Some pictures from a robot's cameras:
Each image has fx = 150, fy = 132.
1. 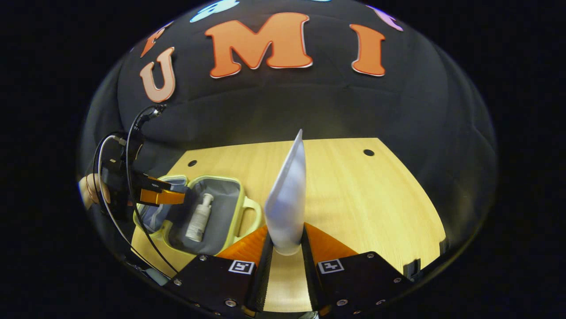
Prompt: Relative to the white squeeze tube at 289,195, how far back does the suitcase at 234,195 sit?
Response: The suitcase at 234,195 is 329 mm farther back.

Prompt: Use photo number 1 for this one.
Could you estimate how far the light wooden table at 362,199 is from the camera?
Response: Looks like 376 mm.

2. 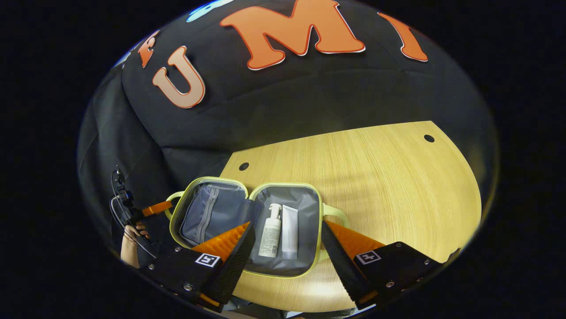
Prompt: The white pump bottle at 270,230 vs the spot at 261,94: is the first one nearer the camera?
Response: yes

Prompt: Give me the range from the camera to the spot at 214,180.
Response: 435 mm or so.

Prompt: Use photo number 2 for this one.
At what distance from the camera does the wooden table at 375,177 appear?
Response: About 372 mm from the camera.

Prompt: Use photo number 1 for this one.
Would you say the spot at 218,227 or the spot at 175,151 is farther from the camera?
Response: Probably the spot at 175,151.

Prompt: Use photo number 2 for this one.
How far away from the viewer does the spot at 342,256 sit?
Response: Approximately 77 mm.

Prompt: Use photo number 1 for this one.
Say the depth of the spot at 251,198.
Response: The spot at 251,198 sits about 431 mm away.

